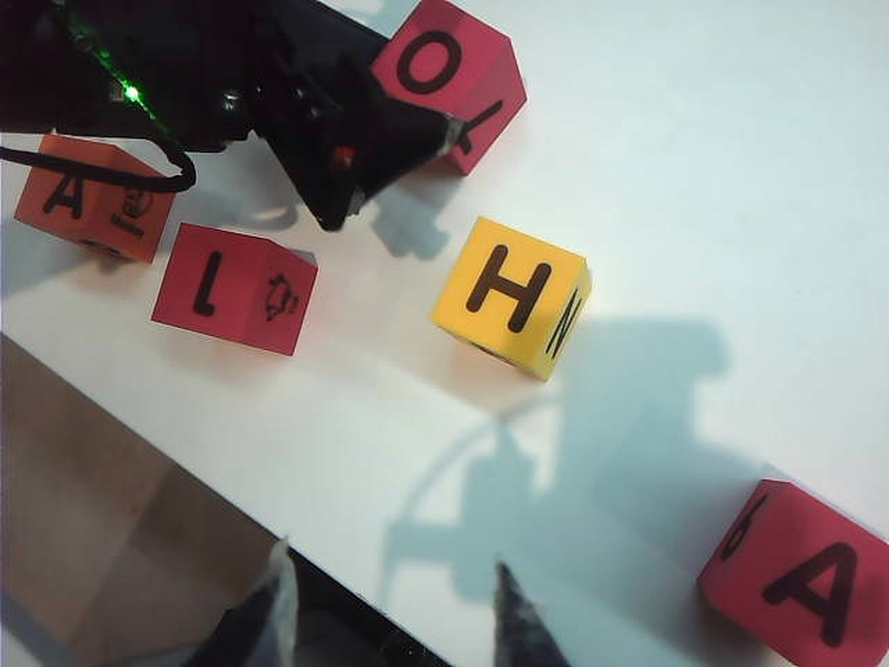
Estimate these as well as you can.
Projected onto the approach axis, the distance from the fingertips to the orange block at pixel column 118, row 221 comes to 259 mm.
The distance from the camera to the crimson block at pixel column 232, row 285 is 296 mm.
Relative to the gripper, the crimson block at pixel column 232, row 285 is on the left.
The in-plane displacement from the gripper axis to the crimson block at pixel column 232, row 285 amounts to 98 mm to the left and 55 mm down.
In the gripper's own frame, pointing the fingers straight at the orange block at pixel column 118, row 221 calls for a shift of 177 mm to the left and 47 mm down.
